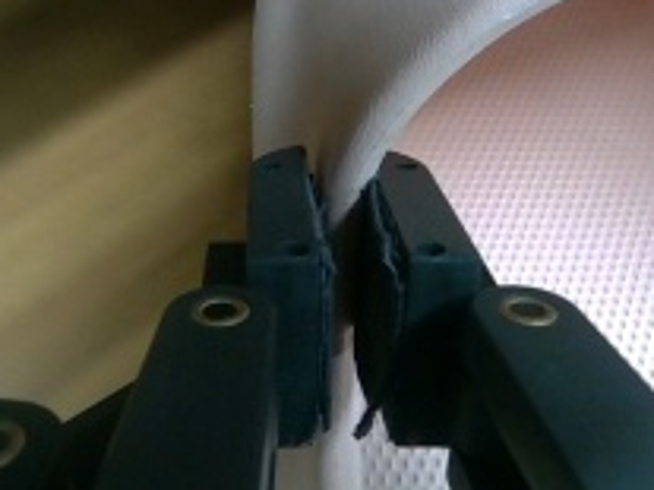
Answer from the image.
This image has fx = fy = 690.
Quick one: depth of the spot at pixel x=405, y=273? about 3.2 inches
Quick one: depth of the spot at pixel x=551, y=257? about 7.4 inches
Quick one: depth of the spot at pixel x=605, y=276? about 7.3 inches
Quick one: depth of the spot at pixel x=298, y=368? about 3.3 inches
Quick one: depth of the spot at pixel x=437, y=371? about 3.4 inches
